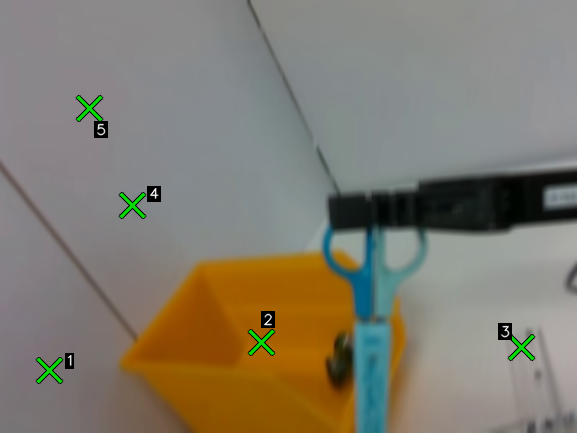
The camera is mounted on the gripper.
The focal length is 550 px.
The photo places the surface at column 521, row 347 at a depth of 46.9 cm.
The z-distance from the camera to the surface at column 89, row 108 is 51.1 cm.
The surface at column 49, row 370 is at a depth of 45.4 cm.
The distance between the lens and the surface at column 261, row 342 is 61.0 cm.
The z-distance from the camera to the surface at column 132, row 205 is 53.6 cm.
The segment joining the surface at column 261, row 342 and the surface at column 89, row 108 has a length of 30.2 cm.
